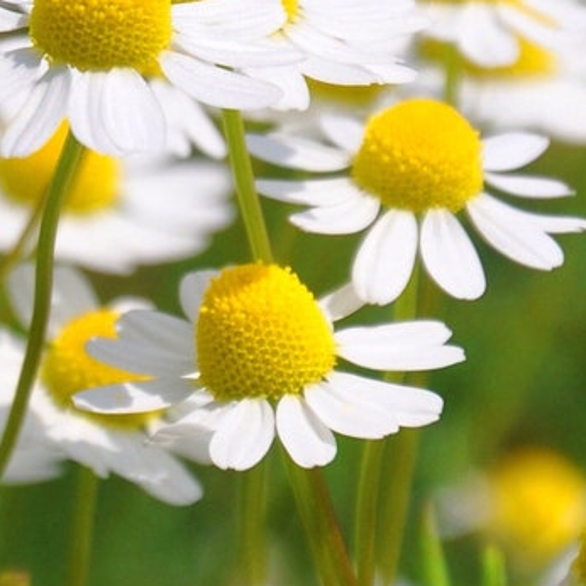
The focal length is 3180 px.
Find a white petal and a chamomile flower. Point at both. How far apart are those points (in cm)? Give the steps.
White petal: at (451, 256), depth ~ 18.6 cm
Chamomile flower: at (268, 366), depth ~ 17.6 cm
Difference across the image ~ 1.3 cm
Depth difference = 18.6 - 17.6 = 1.0 cm
Total distance = sqrt(difference across the image**2 + depth difference**2) = sqrt(1.3**2 + 1.0**2) = 1.6 cm
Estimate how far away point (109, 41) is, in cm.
17.7
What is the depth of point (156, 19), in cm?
17.8
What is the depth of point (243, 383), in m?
0.177
